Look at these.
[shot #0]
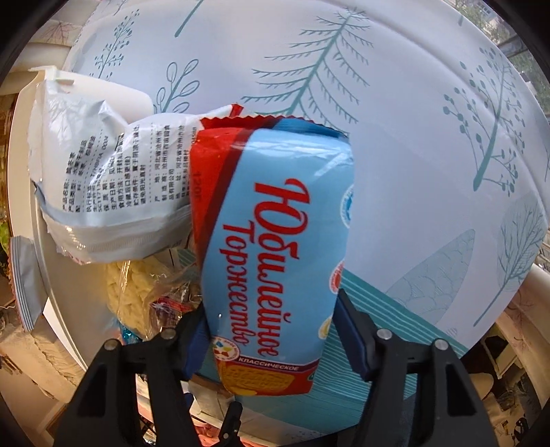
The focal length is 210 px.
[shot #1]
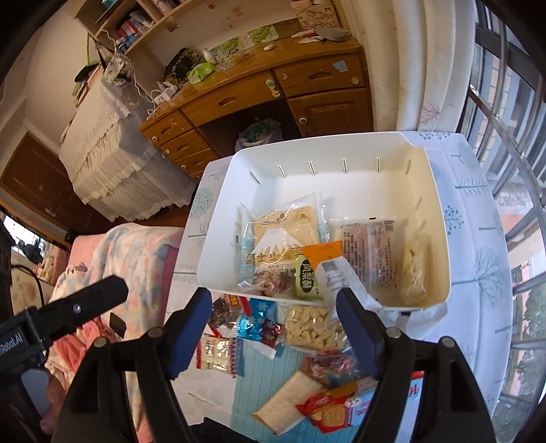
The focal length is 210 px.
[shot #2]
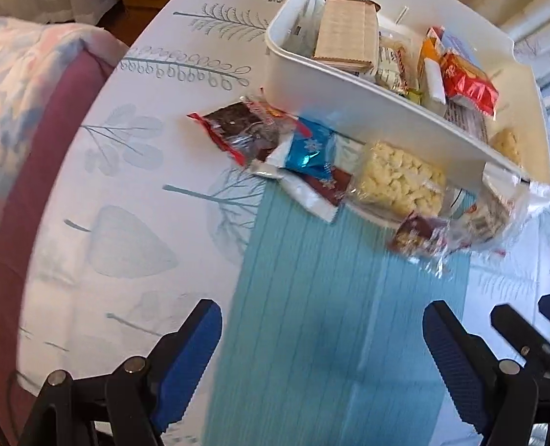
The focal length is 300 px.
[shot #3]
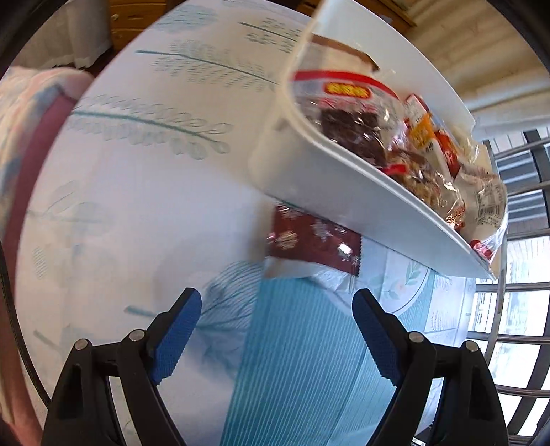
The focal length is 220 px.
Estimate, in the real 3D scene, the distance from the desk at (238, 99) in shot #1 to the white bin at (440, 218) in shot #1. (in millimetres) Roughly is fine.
873
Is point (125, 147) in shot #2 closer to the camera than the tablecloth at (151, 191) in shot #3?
no
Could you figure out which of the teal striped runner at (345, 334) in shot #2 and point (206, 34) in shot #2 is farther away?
point (206, 34) in shot #2
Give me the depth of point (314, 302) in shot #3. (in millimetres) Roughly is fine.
156
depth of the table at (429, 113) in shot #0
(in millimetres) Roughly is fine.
77
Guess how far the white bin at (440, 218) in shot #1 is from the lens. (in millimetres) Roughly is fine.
183
